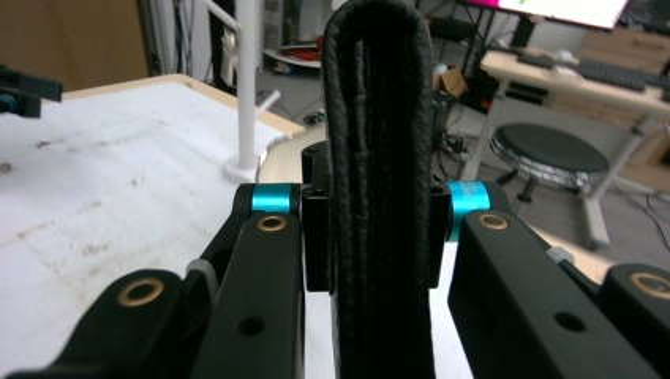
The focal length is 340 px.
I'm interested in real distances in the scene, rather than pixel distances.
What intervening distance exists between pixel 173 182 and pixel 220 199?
0.235 ft

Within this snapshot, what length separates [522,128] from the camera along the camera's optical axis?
42.80 inches

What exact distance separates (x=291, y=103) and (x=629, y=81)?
78.38 inches

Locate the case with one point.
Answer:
(378, 119)

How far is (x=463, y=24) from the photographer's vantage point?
2810 millimetres

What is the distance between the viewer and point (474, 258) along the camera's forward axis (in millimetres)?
70

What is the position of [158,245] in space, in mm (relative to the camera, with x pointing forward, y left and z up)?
(345, 177, -57)

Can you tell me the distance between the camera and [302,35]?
344.3cm

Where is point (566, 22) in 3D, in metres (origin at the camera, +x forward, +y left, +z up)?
(1.384, -0.942, 0.676)

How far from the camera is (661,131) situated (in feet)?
6.277

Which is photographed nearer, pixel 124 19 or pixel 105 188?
pixel 105 188

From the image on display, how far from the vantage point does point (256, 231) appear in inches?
2.86

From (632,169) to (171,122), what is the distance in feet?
8.360

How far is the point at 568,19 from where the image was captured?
53.96 inches

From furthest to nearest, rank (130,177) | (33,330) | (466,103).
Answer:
(466,103) > (130,177) > (33,330)

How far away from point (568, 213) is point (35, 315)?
1.993 m

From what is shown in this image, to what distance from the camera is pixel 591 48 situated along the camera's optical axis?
76.72 inches

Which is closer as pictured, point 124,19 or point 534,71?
point 534,71
